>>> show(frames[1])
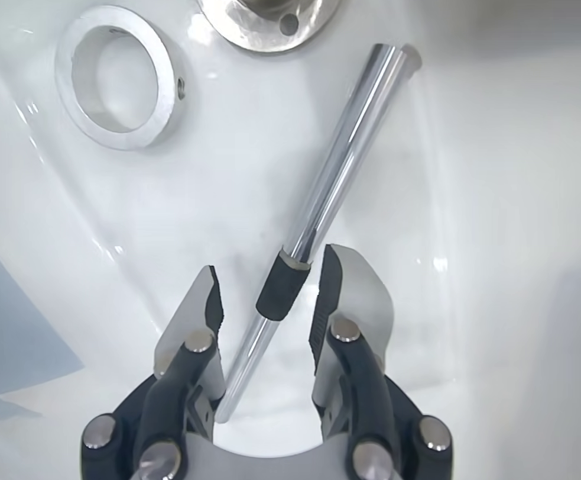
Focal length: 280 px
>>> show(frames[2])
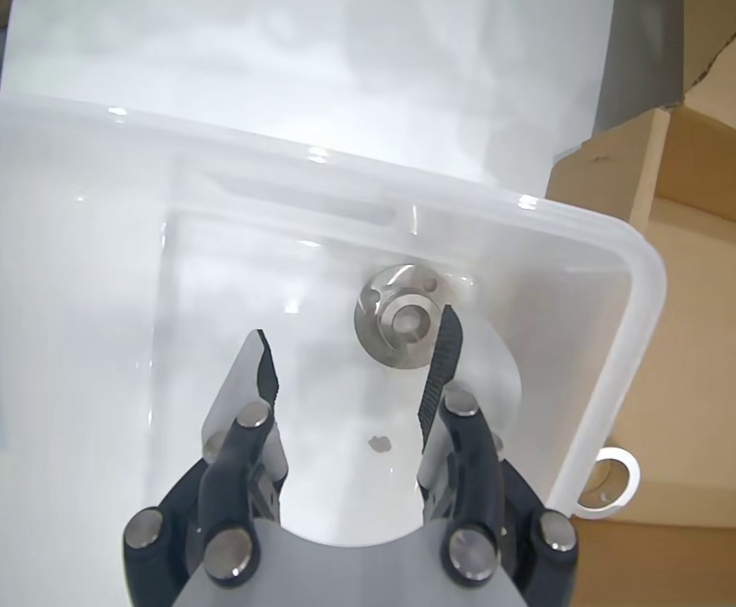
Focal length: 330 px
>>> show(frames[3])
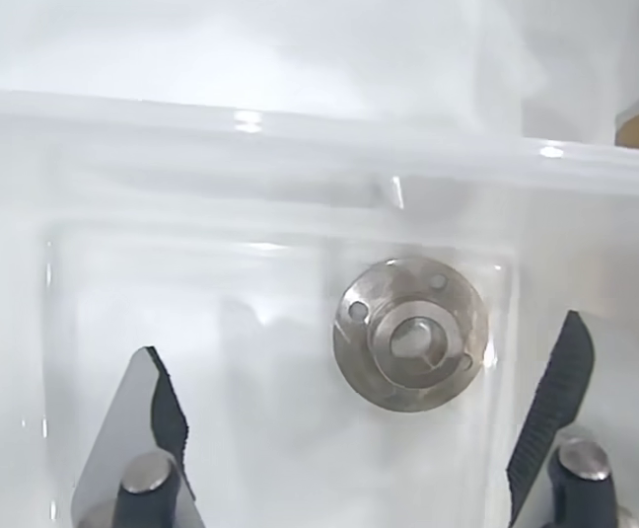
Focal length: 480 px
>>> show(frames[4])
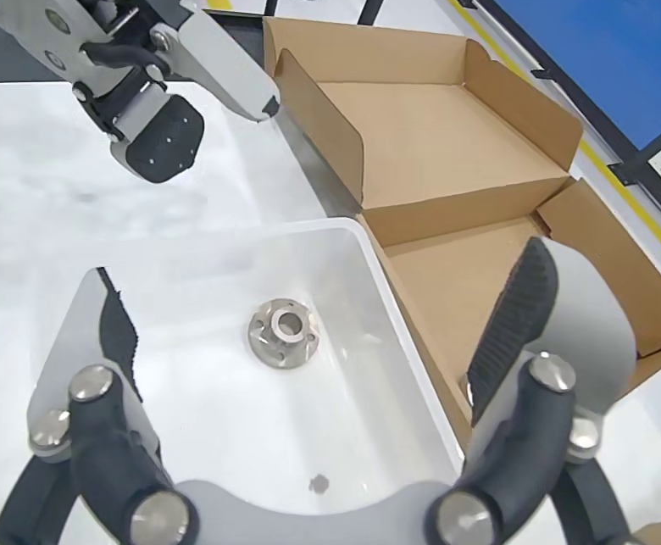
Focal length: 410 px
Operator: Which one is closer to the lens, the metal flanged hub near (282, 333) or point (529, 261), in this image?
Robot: point (529, 261)
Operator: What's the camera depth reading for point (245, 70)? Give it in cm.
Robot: approx. 16.3 cm
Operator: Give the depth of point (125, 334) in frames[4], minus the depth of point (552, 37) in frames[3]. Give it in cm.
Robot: -7.1 cm
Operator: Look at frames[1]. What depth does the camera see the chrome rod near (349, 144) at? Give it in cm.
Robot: approx. 12.8 cm
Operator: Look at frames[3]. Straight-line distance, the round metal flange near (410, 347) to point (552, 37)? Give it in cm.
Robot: approx. 13.0 cm
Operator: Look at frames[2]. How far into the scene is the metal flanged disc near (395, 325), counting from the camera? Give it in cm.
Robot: approx. 18.3 cm
